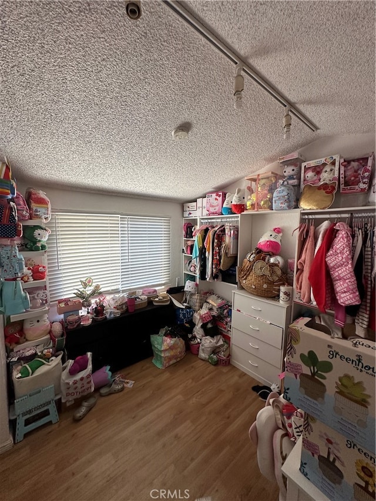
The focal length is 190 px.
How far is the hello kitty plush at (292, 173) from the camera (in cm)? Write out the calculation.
Opposite edges: (293, 163), (293, 186)
True size ≈ 22.2 cm
Size in the image = 186 - 163 = 23 px
Distance from the camera = focal length * true size / size in the image = 190 * 22.2 / 23 = 183.4 cm
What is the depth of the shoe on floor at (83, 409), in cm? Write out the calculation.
Opposite edges: (96, 395), (73, 420)
True size ≈ 29.9 cm
Size in the image = sqrt((96 - 73)^2 + (420 - 395)^2) = 34 px
Distance from the camera = focal length * true size / size in the image = 190 * 29.9 / 34 = 167.1 cm
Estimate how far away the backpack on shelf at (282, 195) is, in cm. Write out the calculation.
Opposite edges: (284, 179), (284, 210)
True size ≈ 29.9 cm
Size in the image = 210 - 179 = 31 px
Distance from the camera = focal length * true size / size in the image = 190 * 29.9 / 31 = 183.3 cm
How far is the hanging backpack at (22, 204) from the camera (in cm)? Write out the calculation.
Opposite edges: (17, 191), (24, 221)
True size ≈ 25.2 cm
Size in the image = sqrt((24 - 17)^2 + (221 - 191)^2) = 31 px
Distance from the camera = focal length * true size / size in the image = 190 * 25.2 / 31 = 154.5 cm
